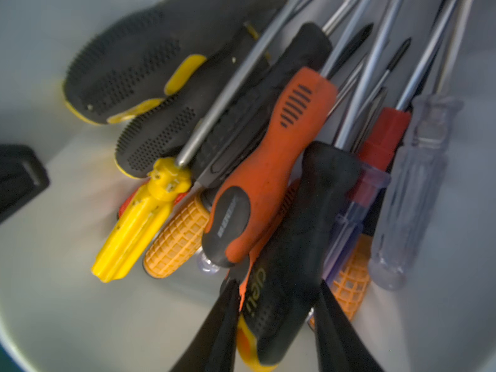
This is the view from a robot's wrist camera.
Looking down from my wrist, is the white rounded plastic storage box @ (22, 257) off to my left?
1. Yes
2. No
1.

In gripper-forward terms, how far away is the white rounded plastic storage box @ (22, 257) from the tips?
0.6 cm

